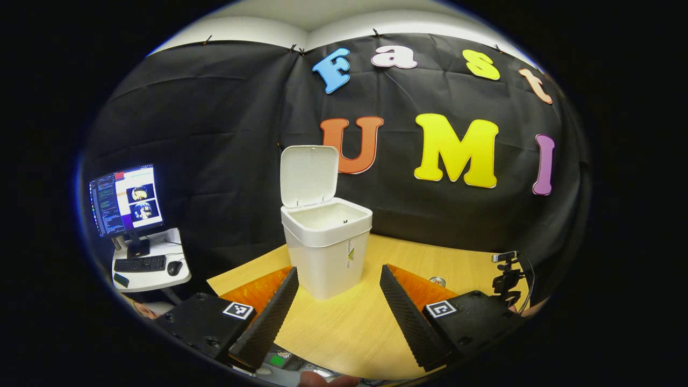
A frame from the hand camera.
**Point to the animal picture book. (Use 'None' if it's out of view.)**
None

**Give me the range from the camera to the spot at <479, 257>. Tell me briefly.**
Close to 545mm.

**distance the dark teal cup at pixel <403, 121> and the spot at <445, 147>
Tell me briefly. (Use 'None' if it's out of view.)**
None

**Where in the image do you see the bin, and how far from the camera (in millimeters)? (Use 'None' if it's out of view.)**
<325, 250>, 363mm

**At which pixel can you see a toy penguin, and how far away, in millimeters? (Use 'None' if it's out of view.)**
None

